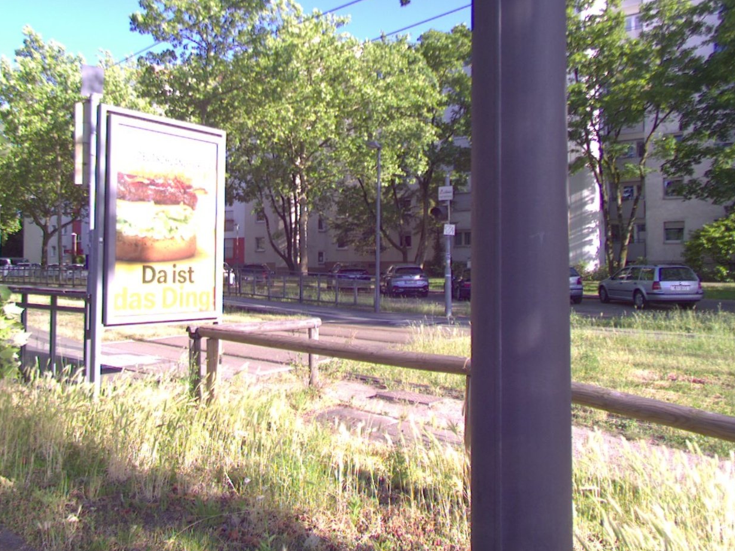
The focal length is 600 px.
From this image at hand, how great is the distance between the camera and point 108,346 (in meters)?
9.39

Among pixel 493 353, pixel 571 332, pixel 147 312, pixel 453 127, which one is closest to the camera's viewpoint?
pixel 147 312

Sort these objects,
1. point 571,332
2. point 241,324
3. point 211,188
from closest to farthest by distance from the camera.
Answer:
point 241,324 < point 211,188 < point 571,332

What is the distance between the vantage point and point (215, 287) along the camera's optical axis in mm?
6042

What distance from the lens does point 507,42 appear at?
201cm

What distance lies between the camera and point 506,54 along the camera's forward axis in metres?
2.00

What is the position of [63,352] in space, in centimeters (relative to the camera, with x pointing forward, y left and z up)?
(853, 453, -113)

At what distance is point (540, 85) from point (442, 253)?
4437 cm

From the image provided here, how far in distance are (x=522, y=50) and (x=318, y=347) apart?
26.9ft

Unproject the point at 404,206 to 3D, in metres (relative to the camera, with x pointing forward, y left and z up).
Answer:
(47.30, -2.78, 5.29)

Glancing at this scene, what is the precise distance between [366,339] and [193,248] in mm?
5844

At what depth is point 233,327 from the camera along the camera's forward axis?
5.03m

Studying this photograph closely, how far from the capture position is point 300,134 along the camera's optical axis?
86.0 feet

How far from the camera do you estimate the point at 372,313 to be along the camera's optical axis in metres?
16.4

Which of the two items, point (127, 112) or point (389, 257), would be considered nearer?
point (127, 112)

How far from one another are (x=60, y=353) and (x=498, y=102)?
27.7ft

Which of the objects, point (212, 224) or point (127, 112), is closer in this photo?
point (127, 112)

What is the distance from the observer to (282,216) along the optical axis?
145ft

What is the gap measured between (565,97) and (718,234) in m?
37.5

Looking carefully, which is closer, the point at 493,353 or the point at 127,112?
the point at 127,112

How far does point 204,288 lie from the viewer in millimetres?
5977

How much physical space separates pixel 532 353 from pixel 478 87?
6795mm

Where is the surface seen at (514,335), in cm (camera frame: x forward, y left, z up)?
(1155, -270, -106)
